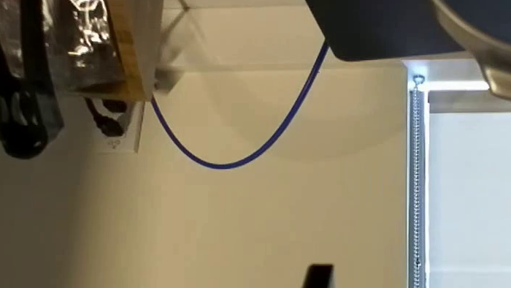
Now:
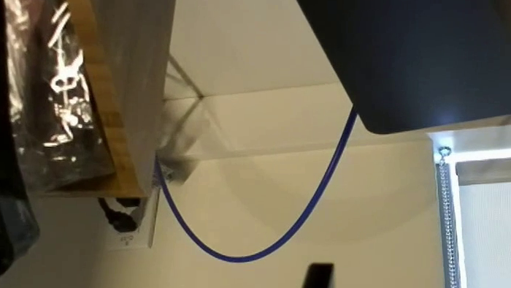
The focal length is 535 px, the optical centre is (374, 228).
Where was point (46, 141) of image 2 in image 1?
[70, 50]
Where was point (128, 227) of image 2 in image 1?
[115, 132]
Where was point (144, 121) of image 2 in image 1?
[147, 39]
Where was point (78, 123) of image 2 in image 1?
[98, 39]
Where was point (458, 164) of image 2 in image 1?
[430, 93]
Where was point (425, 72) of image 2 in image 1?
[384, 12]
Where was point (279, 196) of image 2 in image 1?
[260, 112]
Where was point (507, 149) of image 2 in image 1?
[477, 82]
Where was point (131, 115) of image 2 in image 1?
[139, 34]
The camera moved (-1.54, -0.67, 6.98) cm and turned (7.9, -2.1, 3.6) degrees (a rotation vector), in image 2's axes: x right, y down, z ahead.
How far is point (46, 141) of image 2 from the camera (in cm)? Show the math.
In image 1: (70, 50)
Lens distortion: small
Corrected for the turn = (70, 50) rotated by (-7.9, 2.1, -3.6) degrees = (97, 149)
Parallax in x = 97 - 46 = 51 px
Pixels from centre = 97 - 374 = -277 px
Depth = (focal length * move right - pixels from centre * move ahead) / parallax = (535 * (-1.54) - (-277) * 6.98) / 51 = (-823.9 - (-1933.46)) / 51 = 1109.56 / 51 = 21.8 cm
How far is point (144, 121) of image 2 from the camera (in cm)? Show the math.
In image 1: (147, 39)
Lens distortion: small
Corrected for the turn = (147, 39) rotated by (-7.9, 2.1, -3.6) degrees = (169, 134)
Parallax in x = 169 - 144 = 25 px
Pixels from centre = 169 - 374 = -205 px
Depth = (focal length * move right - pixels from centre * move ahead) / parallax = (535 * (-1.54) - (-205) * 6.98) / 25 = (-823.9 - (-1430.9)) / 25 = 607 / 25 = 24.3 cm
